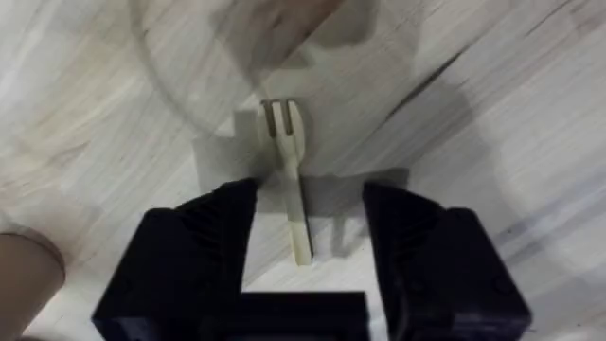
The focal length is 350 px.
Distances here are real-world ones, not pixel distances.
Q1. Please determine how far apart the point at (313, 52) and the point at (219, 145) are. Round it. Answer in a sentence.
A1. In the real scene, the point at (313, 52) and the point at (219, 145) are separated by 7 cm, point to point.

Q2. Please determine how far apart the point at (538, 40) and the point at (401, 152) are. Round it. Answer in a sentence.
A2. In the real scene, the point at (538, 40) and the point at (401, 152) are separated by 8 cm, point to point.

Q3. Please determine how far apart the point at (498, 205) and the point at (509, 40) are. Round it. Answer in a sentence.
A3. In the real scene, the point at (498, 205) and the point at (509, 40) are separated by 10 cm, point to point.

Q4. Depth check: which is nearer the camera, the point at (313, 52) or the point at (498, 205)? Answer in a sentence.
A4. In this photo, of the point at (313, 52) and the point at (498, 205), the one closer to the camera is the point at (313, 52).

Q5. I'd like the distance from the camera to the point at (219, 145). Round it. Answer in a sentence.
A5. The point at (219, 145) sits 20 cm from the camera.

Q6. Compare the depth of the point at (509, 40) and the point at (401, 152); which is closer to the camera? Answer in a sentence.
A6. Of the point at (509, 40) and the point at (401, 152), the lower depth value goes to the point at (509, 40).

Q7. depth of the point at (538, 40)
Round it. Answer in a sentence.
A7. The point at (538, 40) has a depth from the camera of 17 cm.

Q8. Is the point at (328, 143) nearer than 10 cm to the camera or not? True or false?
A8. False.

